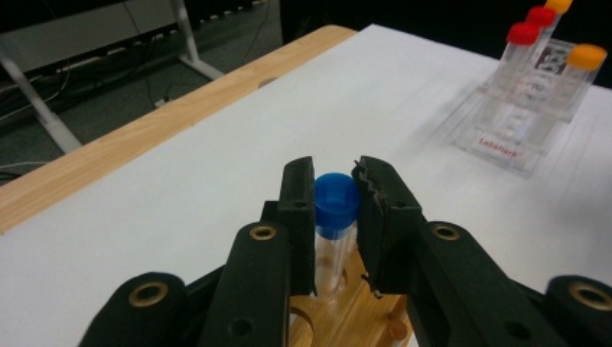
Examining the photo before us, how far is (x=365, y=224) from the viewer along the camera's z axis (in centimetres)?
8.6

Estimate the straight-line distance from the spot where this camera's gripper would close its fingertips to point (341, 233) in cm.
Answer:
2.2

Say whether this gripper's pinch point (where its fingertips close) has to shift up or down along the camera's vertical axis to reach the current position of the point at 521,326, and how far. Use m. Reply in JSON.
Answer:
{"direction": "down", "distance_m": 0.017}

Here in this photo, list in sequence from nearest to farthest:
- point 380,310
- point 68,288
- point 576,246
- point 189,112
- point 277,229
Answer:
1. point 277,229
2. point 380,310
3. point 68,288
4. point 576,246
5. point 189,112

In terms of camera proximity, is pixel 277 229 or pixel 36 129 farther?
pixel 36 129

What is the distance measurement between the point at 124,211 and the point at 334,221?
26.3cm

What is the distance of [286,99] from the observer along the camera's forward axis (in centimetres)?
41.4

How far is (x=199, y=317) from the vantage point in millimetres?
66

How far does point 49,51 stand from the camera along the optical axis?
129.8 cm

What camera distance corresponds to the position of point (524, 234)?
264mm

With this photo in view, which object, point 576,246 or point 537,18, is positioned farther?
point 537,18

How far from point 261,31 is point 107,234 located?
2.07 meters

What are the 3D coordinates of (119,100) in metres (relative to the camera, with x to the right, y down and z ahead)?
(-0.908, -0.355, 1.518)

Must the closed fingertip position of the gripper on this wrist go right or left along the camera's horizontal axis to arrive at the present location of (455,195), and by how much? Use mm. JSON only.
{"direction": "right", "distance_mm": 132}

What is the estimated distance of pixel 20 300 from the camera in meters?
0.23

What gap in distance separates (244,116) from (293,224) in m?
0.33

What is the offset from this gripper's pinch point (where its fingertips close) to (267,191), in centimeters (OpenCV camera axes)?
(-4.6, 1.1, 18.9)

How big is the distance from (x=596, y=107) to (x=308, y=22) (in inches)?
50.58

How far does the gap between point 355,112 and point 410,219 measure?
0.33m

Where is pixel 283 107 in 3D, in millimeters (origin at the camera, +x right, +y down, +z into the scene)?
(-27, -84, 400)

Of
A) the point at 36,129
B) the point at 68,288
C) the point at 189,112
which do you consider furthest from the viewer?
the point at 36,129

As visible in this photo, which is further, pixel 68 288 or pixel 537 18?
pixel 537 18

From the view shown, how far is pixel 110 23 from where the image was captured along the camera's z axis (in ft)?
4.63

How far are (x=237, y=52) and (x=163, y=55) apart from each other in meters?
0.44

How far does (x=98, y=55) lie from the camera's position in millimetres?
1785

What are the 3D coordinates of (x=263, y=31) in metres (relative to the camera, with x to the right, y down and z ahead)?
(-0.276, -0.945, 2.074)

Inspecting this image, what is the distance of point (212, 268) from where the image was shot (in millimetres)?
246
